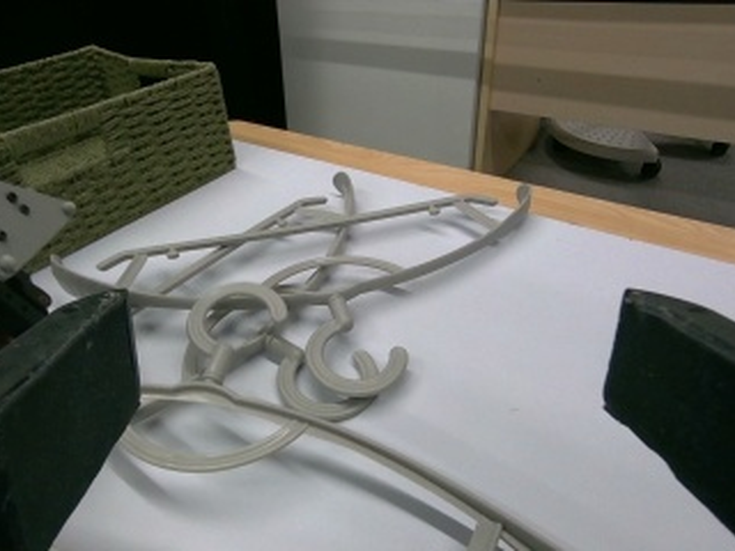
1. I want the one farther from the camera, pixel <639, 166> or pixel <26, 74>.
pixel <639, 166>
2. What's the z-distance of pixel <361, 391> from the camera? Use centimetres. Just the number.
29.8
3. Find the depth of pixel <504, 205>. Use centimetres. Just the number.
48.4
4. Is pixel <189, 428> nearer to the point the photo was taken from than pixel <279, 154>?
Yes
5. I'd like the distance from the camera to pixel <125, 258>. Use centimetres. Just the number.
38.5
